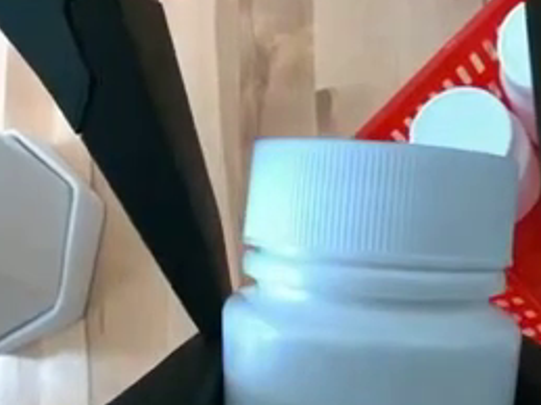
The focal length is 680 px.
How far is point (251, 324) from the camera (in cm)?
8.3
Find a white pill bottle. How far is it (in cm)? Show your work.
Location: (374, 372)
Endpoints: (223, 369), (515, 374)
Apparent span = sqrt((515 - 223)^2 + (374 - 369)^2) = 292 px
Real span ≈ 3.6 cm
Depth = focal length * real span / apparent span = 680 * 3.6 / 292 = 8.4 cm
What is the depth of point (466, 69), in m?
0.256
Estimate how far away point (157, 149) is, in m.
0.090
